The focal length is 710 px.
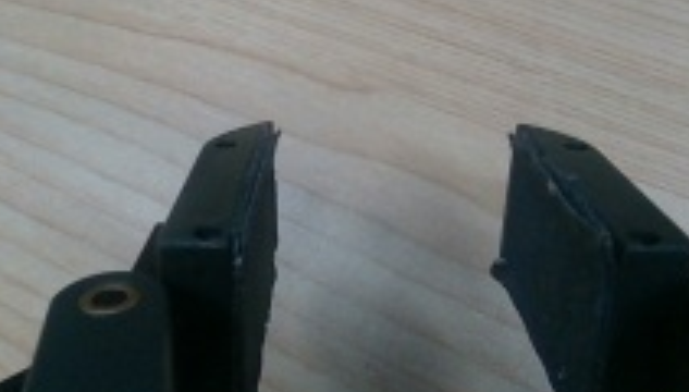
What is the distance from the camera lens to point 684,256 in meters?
0.07

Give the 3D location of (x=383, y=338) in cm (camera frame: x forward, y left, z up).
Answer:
(12.5, -0.7, -2.4)

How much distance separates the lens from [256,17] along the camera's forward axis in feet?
0.53

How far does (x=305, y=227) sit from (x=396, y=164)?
23 millimetres

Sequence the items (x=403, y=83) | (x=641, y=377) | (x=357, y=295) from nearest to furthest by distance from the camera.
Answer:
(x=641, y=377) → (x=357, y=295) → (x=403, y=83)

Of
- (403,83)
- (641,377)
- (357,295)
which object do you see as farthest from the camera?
(403,83)

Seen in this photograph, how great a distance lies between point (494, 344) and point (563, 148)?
0.146 ft

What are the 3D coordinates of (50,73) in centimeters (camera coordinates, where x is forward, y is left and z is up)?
(15.1, 6.4, 2.7)

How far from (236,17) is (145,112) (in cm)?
3.2

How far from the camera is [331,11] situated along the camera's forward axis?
0.16m

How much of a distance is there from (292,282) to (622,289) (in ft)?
0.22

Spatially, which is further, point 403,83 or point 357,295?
point 403,83

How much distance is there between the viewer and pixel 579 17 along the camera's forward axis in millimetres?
164

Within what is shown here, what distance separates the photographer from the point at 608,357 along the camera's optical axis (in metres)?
0.08

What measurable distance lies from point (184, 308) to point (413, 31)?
0.10m

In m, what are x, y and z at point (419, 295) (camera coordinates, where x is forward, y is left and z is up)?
(0.129, -0.013, -0.018)

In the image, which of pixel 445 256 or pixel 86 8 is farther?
pixel 86 8

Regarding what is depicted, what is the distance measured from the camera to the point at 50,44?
15.5cm

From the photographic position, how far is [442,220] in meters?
0.14

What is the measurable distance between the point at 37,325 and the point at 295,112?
0.06 metres

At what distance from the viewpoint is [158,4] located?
16.2cm

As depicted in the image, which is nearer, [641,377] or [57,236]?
[641,377]

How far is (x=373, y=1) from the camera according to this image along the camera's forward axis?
164mm
